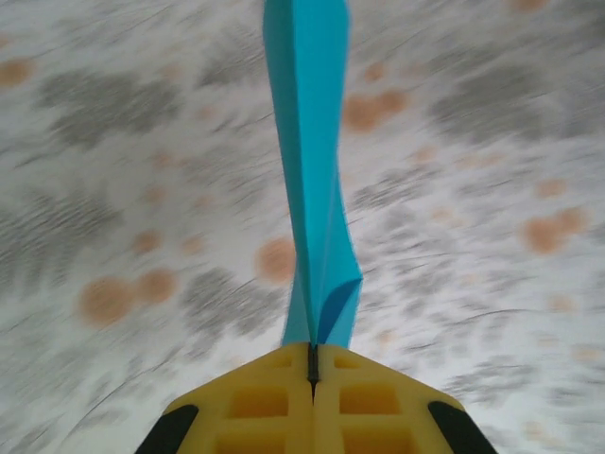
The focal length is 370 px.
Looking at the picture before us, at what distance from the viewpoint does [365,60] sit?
15.74 inches

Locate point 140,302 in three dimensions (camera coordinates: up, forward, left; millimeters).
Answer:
(-61, 302, 136)

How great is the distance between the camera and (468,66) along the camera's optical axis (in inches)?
16.36

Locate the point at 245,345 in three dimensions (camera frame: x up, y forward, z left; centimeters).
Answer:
(-9.7, 30.2, 5.0)

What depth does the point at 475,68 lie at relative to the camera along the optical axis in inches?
16.37

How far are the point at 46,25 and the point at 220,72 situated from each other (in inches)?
6.99

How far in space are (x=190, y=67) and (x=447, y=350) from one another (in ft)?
1.20

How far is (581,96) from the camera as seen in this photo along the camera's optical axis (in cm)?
42.4

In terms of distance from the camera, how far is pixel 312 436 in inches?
2.15

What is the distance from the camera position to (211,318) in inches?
12.01

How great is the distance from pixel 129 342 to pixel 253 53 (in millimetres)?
303

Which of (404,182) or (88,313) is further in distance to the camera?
(404,182)

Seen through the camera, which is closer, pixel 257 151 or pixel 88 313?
pixel 88 313

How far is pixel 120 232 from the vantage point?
316 mm

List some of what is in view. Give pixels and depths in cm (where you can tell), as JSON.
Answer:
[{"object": "table", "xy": [492, 189], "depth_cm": 37.3}, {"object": "folded blue paper", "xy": [307, 142]}]

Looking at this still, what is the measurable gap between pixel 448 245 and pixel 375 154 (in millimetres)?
113

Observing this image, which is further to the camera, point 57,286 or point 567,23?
point 567,23

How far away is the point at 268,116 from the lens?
1.196 ft
